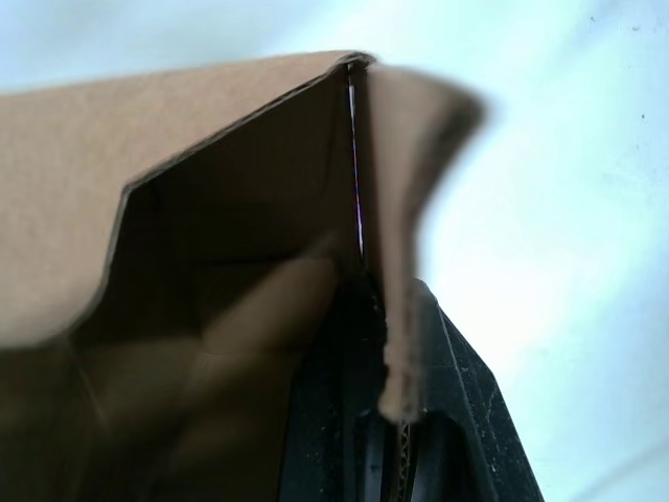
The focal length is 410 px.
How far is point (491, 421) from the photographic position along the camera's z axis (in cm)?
6.2

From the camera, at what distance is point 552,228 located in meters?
0.18

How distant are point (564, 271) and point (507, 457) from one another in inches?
6.01

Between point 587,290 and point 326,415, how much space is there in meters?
0.17

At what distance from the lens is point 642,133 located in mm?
176

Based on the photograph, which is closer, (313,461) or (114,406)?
(313,461)

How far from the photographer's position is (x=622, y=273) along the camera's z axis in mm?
188

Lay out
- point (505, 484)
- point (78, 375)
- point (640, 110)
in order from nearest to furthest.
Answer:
point (505, 484) → point (78, 375) → point (640, 110)

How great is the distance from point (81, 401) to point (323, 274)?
0.07 metres

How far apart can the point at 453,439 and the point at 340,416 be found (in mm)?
17

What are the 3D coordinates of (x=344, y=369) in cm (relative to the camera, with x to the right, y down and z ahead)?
(0.2, 1.9, 6.7)

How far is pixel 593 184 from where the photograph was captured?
181 mm

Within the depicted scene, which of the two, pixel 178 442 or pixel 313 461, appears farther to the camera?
pixel 178 442

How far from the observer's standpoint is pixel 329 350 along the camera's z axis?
0.230 ft

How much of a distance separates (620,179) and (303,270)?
0.15 m

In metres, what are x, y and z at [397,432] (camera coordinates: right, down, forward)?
(0.010, 0.028, 0.062)

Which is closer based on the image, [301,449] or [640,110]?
[301,449]

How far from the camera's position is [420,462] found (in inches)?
2.40

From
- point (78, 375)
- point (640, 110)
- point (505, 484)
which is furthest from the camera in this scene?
point (640, 110)

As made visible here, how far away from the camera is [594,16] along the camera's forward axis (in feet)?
0.54

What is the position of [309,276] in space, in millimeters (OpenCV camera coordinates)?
(-7, 7, 116)

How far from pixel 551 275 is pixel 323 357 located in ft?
0.51

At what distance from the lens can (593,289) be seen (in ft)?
0.61
